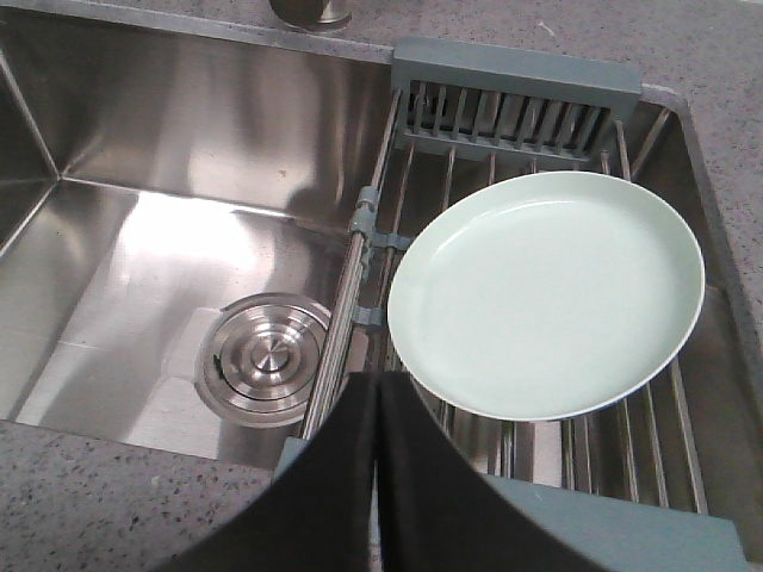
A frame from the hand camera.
(1) Can you confirm whether the plate at (550, 292) is wider than 10 cm?
Solution: Yes
(2) Assuming the camera doesn't move, which way should the drying rack at (518, 118) be pushed sideways so it sits in the horizontal centre of the image?
Solution: left
(3) Which direction in the image, down or up, should the plate at (550, 292) be moved toward the drying rack at (518, 118)?
Solution: up
(4) Right or left? Which way must the plate at (550, 292) be moved for it to appear horizontally centred in the photo?
Solution: left
